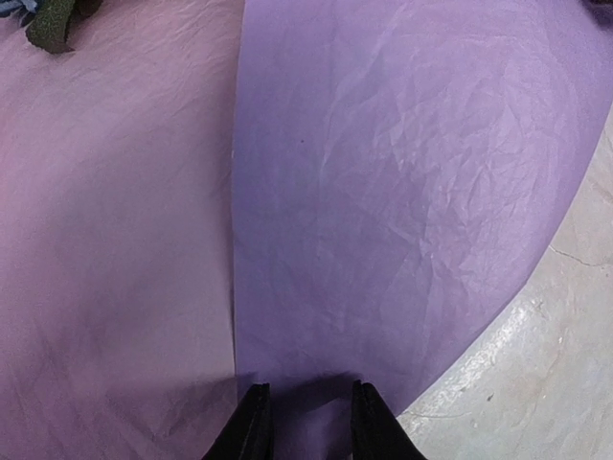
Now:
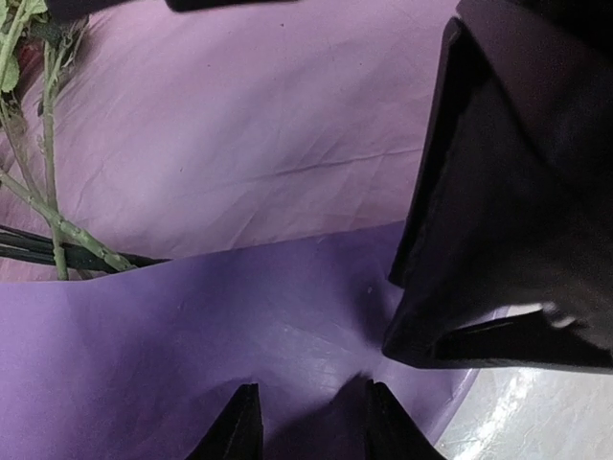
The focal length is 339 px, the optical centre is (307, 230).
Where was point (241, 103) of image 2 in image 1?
out of view
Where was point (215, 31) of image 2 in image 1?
out of view
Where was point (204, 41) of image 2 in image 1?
out of view
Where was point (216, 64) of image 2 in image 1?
out of view
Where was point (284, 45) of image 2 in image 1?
out of view
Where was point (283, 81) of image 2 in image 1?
out of view
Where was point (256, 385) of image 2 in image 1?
on the gripper
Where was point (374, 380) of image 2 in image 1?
on the gripper
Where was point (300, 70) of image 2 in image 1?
out of view
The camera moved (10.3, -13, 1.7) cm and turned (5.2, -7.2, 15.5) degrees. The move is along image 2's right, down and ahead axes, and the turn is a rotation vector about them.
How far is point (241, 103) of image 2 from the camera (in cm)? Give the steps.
In image 1: out of view, so can't triangulate
Depth by eye ≈ 14.8 cm
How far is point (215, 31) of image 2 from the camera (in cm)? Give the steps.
In image 1: out of view, so can't triangulate
Depth by eye ≈ 17.2 cm
